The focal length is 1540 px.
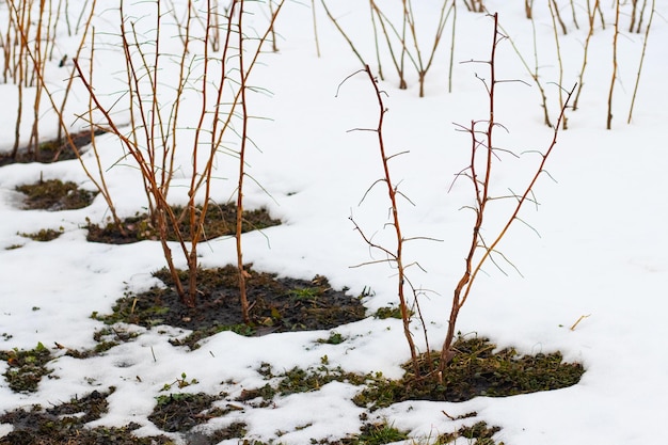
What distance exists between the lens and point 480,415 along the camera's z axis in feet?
16.2

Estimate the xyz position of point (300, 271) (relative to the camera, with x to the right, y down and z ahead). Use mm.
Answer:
(-154, 225, 7078)

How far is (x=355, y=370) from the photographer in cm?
565

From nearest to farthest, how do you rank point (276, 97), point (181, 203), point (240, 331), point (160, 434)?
point (160, 434)
point (240, 331)
point (181, 203)
point (276, 97)

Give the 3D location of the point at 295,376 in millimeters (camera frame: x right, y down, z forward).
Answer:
(-142, 561, 5629)

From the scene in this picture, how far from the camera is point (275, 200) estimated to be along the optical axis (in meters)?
8.49

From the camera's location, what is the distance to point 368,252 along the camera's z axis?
721 centimetres

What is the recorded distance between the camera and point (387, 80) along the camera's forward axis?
1098 centimetres

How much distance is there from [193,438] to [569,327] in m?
1.52

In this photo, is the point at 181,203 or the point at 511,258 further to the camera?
the point at 181,203

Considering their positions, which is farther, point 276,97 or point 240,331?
point 276,97

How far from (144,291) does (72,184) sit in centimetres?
235

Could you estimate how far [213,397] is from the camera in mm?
5477

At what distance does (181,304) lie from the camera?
6777mm

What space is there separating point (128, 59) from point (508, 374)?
6.33 ft

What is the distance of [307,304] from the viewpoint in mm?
6633

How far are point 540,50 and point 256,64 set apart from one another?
212 centimetres

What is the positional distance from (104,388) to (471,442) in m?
1.58

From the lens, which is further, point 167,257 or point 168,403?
point 167,257

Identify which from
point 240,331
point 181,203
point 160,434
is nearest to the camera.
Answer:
point 160,434

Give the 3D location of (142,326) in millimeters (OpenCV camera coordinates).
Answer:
(-800, 432, 6445)

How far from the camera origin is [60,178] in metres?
9.30

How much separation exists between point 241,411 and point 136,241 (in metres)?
2.75
